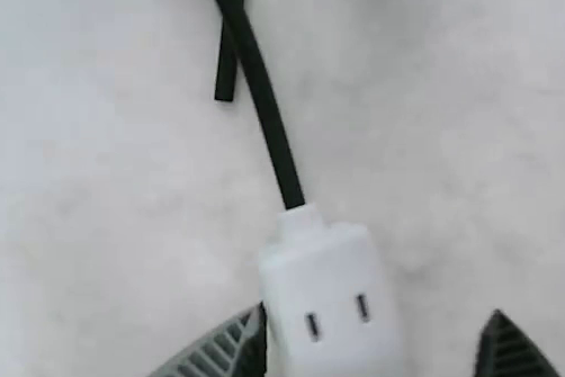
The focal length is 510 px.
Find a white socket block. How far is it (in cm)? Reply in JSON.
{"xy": [333, 319], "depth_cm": 12.3}
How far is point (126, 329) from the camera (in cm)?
15.1
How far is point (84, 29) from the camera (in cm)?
12.7
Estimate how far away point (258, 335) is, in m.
0.121
